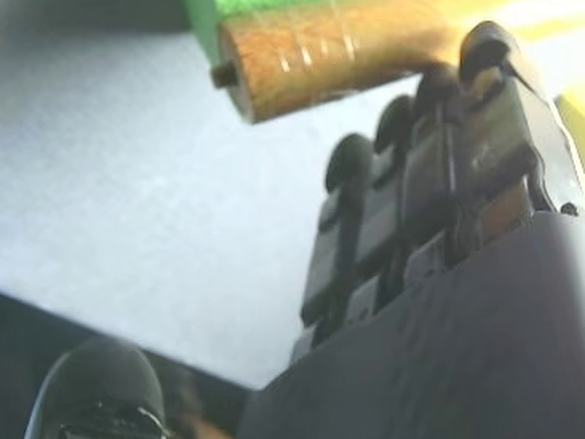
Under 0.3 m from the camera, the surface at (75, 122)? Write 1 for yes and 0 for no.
1
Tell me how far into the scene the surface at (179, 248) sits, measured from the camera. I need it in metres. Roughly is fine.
0.31 m
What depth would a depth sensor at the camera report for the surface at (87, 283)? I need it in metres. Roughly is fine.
0.30 m
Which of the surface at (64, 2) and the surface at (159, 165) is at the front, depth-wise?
The surface at (64, 2)
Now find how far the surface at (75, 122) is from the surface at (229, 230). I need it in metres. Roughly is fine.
0.11 m
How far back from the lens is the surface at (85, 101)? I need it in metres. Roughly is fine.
0.23 m
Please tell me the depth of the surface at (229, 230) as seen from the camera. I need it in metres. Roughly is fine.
0.32 m
